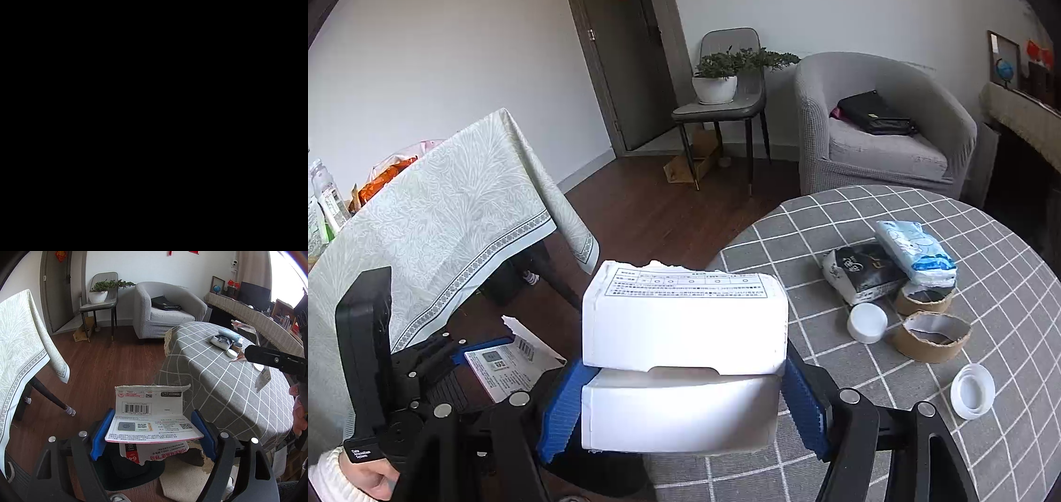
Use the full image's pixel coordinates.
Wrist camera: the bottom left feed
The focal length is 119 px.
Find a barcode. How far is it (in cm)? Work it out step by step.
Position in the image: (137, 408)
Edge pixels: (124, 408), (148, 409)
Size in pixels = √((148 - 124)² + (409 - 408)²) = 24 px
Actual size ≈ 2.4 cm
Depth = focal length · actual size / size in pixels = 119 · 2.4 / 24 = 11.9 cm
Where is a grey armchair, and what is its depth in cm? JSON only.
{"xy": [165, 311], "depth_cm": 105.9}
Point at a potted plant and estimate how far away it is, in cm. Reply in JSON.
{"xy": [100, 291], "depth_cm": 88.8}
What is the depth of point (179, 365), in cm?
23.5
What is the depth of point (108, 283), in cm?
90.1
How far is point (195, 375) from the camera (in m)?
0.198
